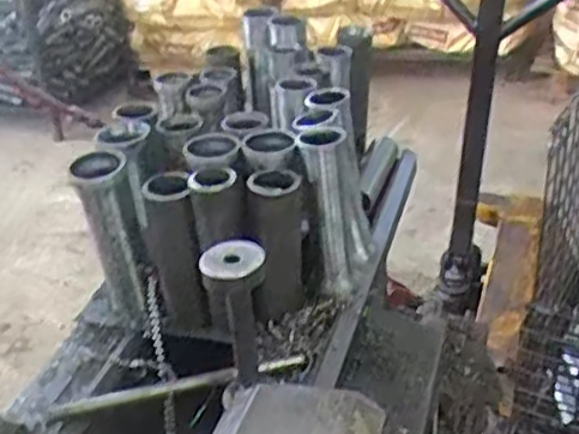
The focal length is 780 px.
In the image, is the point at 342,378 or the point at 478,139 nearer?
the point at 342,378

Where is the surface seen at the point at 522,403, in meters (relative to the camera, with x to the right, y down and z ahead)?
(0.439, 0.352, 1.458)

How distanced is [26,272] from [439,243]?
1.289 meters

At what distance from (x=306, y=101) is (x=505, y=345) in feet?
3.460

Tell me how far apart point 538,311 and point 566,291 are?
0.358 metres

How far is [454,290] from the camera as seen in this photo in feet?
5.845

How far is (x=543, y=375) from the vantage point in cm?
141.2

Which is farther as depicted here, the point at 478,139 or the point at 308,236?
the point at 478,139

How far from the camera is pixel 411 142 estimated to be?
275.7 cm

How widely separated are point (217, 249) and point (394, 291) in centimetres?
65.4

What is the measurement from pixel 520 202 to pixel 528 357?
1.169 feet

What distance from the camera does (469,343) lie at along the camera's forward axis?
4.005 ft

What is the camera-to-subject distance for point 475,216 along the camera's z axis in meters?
1.717

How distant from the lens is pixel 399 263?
2321 millimetres

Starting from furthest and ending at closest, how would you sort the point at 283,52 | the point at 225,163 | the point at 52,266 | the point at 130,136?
the point at 52,266, the point at 283,52, the point at 130,136, the point at 225,163

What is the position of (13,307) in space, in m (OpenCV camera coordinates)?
(-0.781, 0.257, 2.242)

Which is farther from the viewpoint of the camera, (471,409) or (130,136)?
(471,409)

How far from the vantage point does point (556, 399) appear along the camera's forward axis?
142.8cm

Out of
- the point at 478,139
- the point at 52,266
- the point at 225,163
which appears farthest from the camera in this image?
the point at 52,266

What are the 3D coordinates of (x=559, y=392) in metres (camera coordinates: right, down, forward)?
(0.495, 0.323, 1.416)

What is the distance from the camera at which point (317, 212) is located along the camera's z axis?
2.632ft

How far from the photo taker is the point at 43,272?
2462 millimetres

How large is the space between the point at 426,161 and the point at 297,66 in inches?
73.96
